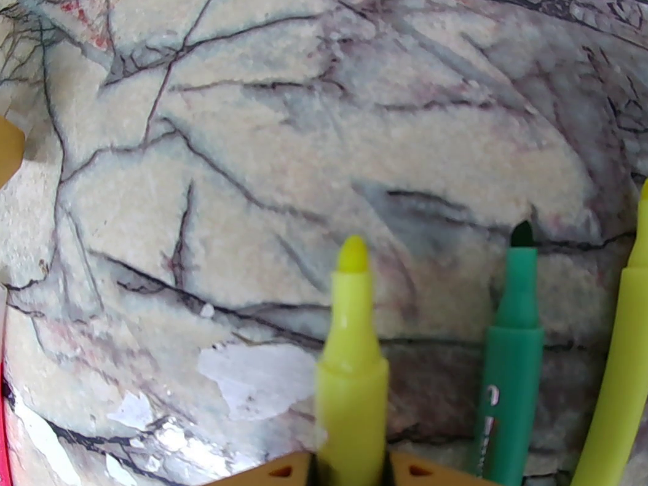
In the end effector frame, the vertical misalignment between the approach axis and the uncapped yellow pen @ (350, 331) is 0.03m up.
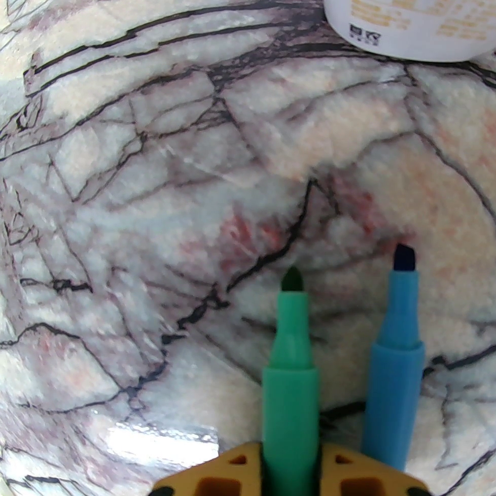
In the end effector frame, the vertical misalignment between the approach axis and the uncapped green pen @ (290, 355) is 0.03m up.
